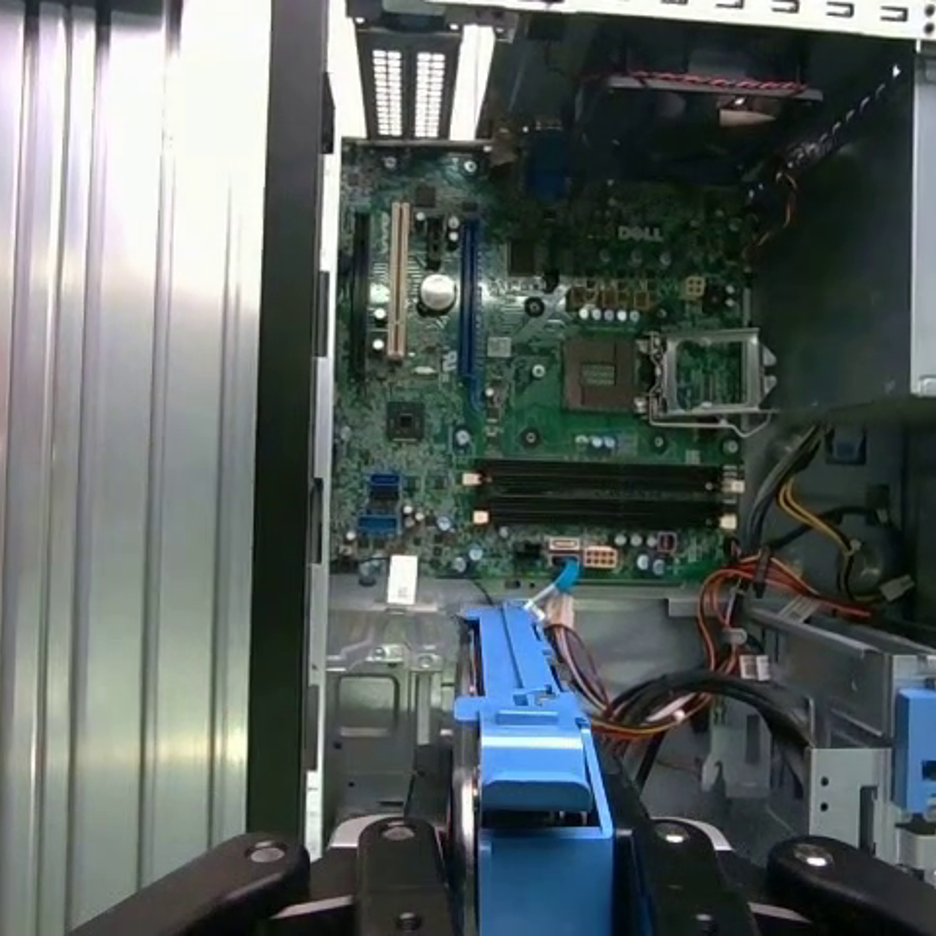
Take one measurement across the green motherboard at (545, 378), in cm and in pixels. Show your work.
Real size ≈ 22.4 cm
Edge pixels: (536, 578), (554, 193)
Size in pixels = √((554 - 536)² + (578 - 193)²) = 385 px
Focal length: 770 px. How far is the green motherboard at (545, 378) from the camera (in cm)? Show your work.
Depth = focal length × real size / size in pixels = 770 × 22.4 / 385 = 44.8 cm
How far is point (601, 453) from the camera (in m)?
0.45
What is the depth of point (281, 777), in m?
0.28
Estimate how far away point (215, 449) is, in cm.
44.7
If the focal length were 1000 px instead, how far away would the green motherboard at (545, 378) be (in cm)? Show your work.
Depth = focal length × real size / size in pixels = 1000 × 22.4 / 385 = 58.2 cm
